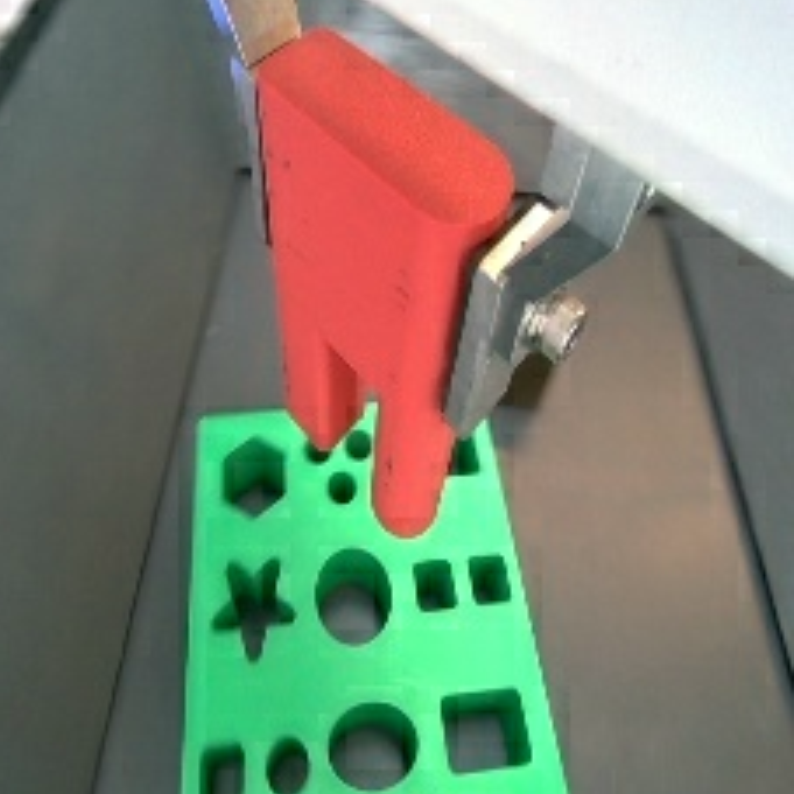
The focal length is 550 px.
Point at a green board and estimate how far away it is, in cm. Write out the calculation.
Pixel: (351, 680)
Opposite edges: (191, 634), (530, 625)
Span in the image = √((530 - 191)² + (634 - 625)²) = 339 px
Physical span ≈ 22.7 cm
Depth = focal length · physical span / span in the image = 550 · 22.7 / 339 = 36.8 cm
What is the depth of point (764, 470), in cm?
46.0
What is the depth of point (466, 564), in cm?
38.7
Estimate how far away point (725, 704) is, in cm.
39.4
